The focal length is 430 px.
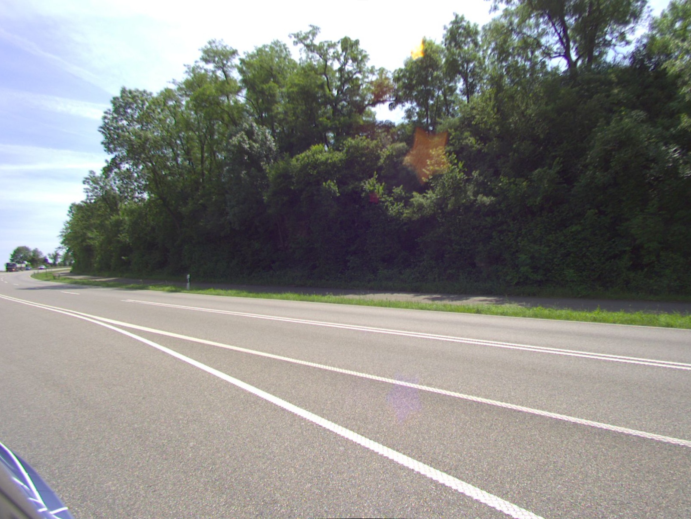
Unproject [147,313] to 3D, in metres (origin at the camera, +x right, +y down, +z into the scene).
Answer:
(-6.48, 1.73, 14.47)

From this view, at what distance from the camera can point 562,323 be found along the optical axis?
9924mm

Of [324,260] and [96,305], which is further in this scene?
[324,260]

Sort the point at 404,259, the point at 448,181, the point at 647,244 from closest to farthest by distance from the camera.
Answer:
the point at 647,244 < the point at 448,181 < the point at 404,259

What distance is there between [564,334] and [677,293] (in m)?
10.5

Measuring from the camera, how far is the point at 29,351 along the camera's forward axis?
26.5 ft

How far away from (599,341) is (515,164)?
14714 mm

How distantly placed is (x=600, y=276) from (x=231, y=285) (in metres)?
27.0

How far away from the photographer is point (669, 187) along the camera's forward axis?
15485 mm

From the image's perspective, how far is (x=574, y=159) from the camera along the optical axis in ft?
62.0

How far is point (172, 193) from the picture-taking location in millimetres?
43500

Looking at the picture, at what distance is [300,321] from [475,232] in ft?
40.4

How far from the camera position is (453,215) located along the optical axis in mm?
25342

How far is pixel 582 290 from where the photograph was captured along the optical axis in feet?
55.7

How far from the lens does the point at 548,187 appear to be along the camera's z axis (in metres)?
18.5

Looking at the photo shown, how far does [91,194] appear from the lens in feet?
203

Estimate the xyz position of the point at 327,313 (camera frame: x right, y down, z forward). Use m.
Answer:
(-0.55, 1.60, 13.27)

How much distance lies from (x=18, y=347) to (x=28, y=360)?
5.80ft

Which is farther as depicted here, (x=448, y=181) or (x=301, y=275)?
(x=301, y=275)

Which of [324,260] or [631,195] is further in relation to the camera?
[324,260]

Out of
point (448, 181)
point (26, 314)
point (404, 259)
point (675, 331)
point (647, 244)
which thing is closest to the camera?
point (675, 331)

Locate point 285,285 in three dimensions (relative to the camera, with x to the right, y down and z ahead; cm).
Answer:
(-417, 174, 3035)

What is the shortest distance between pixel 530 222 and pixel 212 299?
50.1 ft
